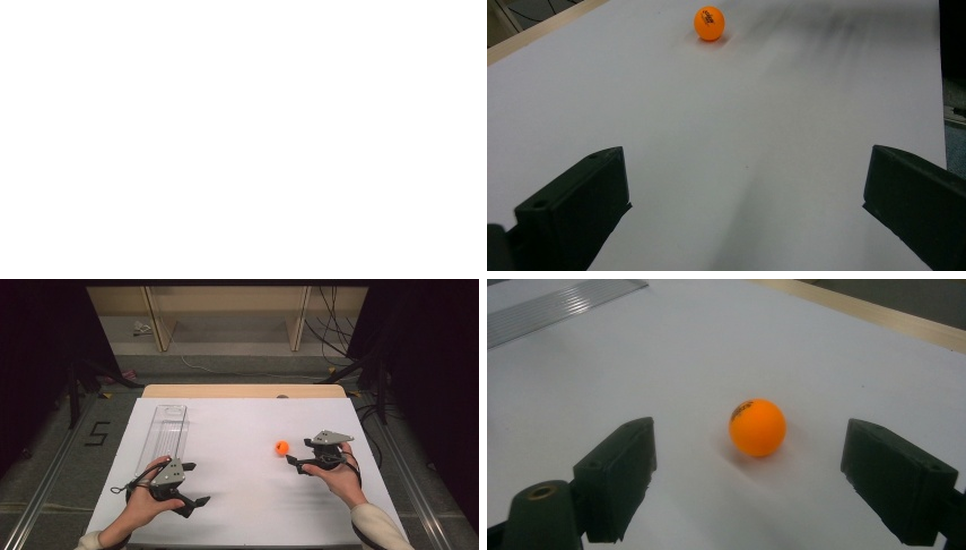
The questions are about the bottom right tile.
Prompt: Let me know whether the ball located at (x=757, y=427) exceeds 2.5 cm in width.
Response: Yes.

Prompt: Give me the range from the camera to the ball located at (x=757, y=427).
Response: Roughly 161 mm from the viewpoint.

